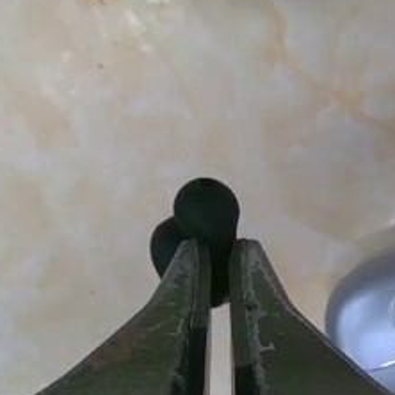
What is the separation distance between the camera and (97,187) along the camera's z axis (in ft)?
0.893

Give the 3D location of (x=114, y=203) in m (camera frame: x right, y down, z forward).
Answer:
(-0.028, 0.002, 0.272)

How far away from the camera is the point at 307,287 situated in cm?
26.4

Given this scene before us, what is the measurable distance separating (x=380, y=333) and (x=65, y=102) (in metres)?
0.129

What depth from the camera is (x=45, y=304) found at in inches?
11.41

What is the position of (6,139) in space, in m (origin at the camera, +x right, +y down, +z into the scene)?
(-0.067, -0.021, 0.275)

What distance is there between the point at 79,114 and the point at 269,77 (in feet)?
0.221

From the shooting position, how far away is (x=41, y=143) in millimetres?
272

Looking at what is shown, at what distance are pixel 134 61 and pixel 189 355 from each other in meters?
0.176

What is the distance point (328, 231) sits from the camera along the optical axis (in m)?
0.257

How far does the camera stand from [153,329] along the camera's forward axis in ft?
0.329

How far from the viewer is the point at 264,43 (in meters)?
0.245

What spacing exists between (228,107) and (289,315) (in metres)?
0.156

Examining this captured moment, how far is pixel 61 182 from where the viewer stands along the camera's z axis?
27.5 centimetres

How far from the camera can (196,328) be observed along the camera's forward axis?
3.98 inches

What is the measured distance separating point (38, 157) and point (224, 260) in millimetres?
151

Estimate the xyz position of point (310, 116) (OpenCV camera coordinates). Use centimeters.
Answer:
(3.7, -2.6, 24.8)
